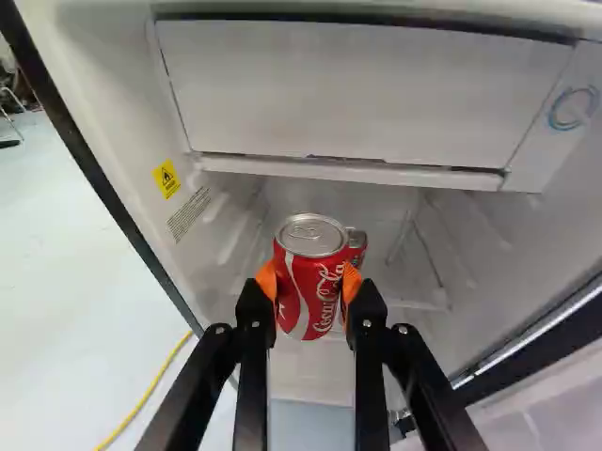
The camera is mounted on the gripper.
Give the depth of the point at x=368, y=194 relative to the camera. No need to be exact.
572 millimetres.

Give the depth of the point at x=495, y=61 relative to the camera. No need to be exact.
172 millimetres.

Give the depth of the point at x=277, y=386 relative to the camera. No need to be exact.
586 millimetres.

